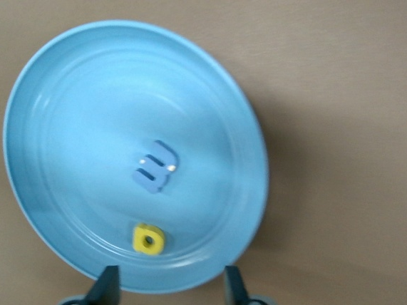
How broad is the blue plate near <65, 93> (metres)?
~0.192 m.
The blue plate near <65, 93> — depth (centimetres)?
~19.7 cm.
